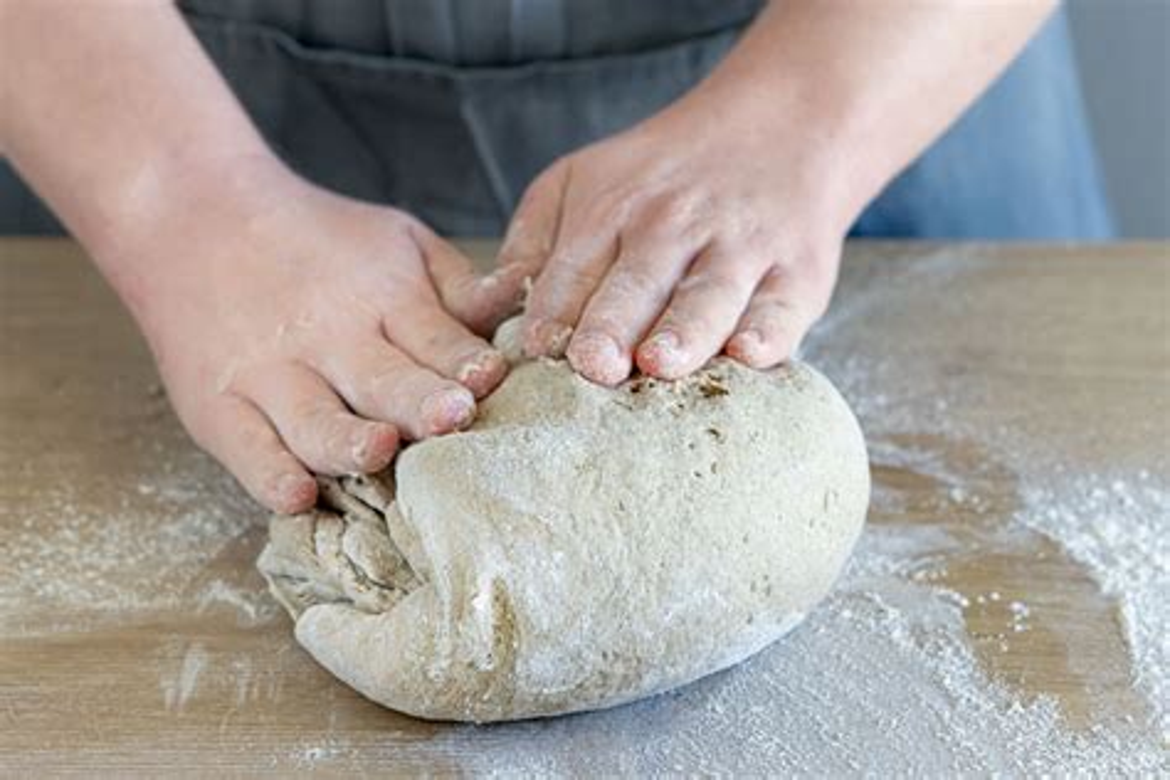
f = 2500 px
the dough ball @ 581,544 z distance from camera - 957 mm
the dough ball @ 581,544 end-to-end length - 230 mm
